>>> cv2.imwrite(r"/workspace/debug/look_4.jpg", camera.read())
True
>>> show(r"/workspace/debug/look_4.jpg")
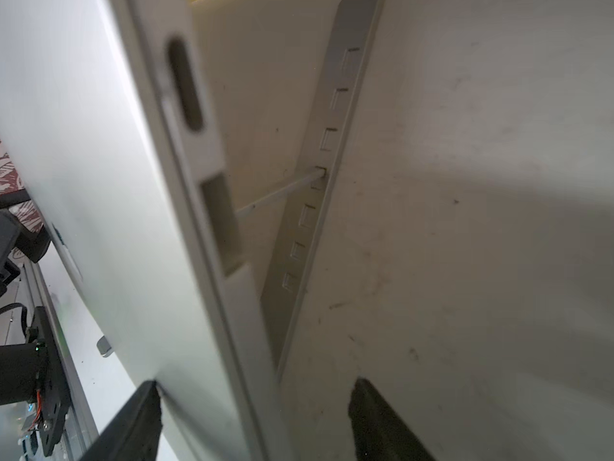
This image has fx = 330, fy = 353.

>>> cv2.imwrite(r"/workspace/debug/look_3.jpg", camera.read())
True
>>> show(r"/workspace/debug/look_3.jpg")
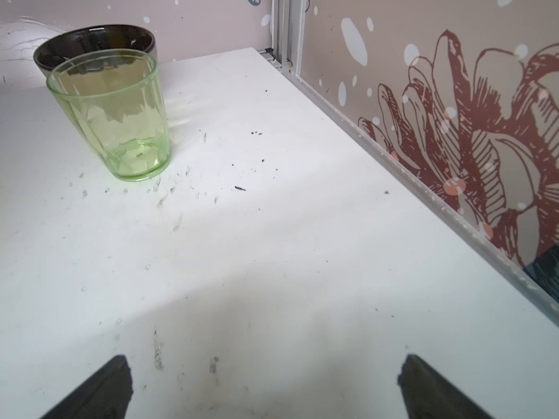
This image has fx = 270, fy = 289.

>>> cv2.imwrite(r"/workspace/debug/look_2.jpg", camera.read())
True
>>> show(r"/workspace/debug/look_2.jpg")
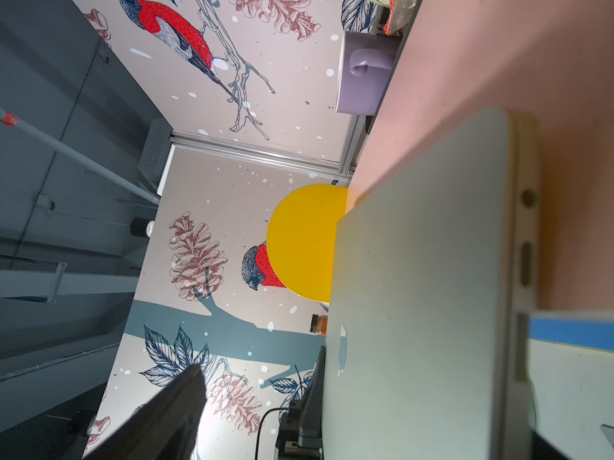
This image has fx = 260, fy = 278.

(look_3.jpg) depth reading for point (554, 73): 196 mm
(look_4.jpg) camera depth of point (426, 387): 120 mm
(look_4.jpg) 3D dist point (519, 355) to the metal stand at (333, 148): 94 mm
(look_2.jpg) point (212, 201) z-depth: 789 mm
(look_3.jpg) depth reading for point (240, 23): 458 mm
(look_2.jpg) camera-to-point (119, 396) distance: 702 mm
